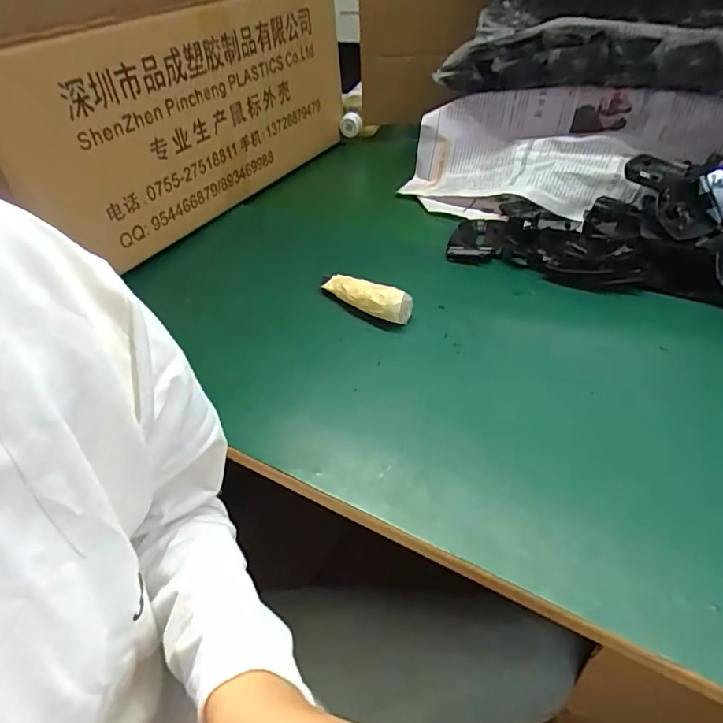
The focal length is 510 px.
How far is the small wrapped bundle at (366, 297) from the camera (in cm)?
44.9
